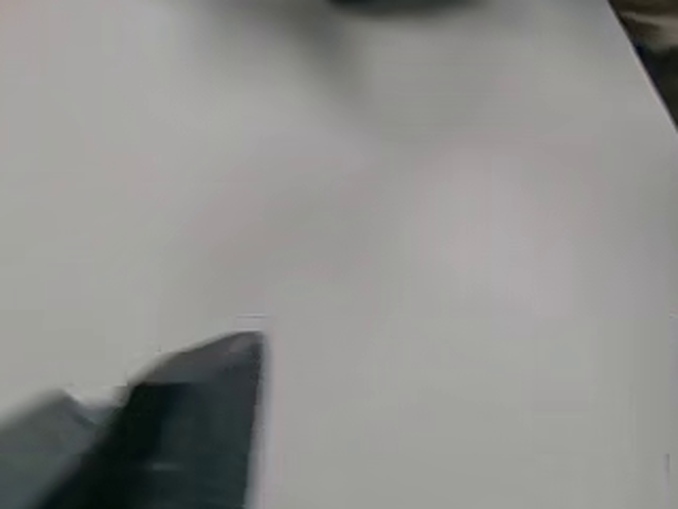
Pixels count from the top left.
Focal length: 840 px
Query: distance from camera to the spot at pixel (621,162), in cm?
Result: 28.8 cm
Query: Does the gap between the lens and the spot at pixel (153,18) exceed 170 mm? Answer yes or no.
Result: yes
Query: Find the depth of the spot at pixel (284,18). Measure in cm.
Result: 33.9 cm
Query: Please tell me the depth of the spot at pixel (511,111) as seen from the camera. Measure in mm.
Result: 305 mm
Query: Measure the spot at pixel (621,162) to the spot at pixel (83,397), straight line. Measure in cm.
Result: 19.1 cm
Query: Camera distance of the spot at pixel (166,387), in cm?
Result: 7.8 cm
